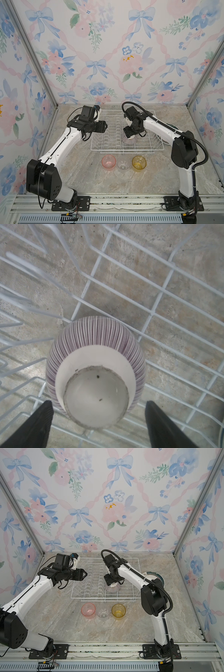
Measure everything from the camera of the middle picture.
The alignment correction needed for the purple-striped bowl at pixel (95,340) in the tool frame is 1mm left and 36mm up.
To be level with the purple-striped bowl at pixel (95,340), the gripper must still advance 32mm.
